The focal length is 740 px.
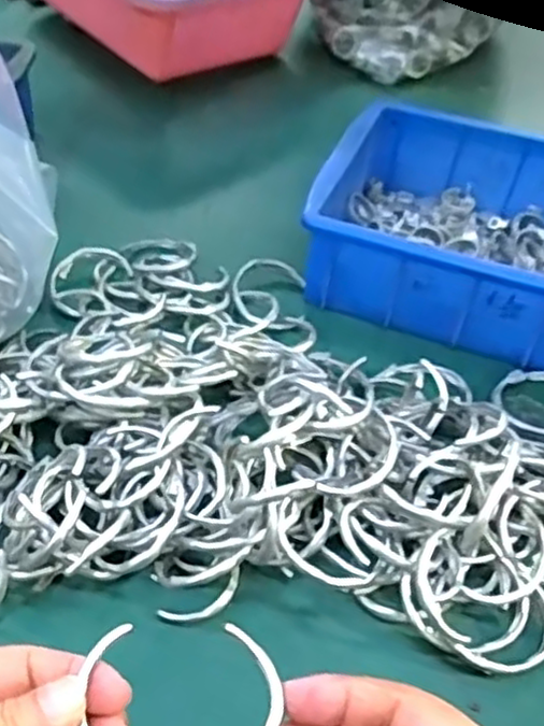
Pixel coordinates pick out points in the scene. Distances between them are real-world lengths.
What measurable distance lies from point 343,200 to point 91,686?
1.407 ft

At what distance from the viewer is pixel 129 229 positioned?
0.62 m

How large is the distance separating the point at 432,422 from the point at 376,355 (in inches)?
4.05

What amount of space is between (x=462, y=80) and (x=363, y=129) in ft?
0.87

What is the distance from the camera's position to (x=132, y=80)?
0.78 m

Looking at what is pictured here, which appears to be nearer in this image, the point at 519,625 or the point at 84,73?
the point at 519,625

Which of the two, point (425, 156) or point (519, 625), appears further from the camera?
point (425, 156)

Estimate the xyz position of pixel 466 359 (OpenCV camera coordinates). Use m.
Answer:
(0.127, 0.001, 0.524)

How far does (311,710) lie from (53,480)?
0.21m

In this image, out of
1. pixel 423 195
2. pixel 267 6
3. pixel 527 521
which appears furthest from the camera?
pixel 267 6

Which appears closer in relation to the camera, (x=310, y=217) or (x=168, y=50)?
(x=310, y=217)

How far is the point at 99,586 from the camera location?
370 millimetres

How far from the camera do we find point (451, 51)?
807 mm

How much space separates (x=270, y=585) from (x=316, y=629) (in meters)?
0.03

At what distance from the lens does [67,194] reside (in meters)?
0.63

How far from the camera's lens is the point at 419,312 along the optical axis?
52.2cm

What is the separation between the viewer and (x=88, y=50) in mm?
804

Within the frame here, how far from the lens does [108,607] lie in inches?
14.28

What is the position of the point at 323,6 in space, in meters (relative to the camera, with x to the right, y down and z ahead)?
(0.045, -0.349, 0.828)

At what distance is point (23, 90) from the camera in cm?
65.6

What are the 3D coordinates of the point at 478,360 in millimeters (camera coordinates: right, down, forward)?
(136, 2, 526)

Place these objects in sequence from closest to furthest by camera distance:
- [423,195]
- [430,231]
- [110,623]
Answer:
[110,623]
[430,231]
[423,195]

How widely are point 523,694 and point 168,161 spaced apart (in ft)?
1.71
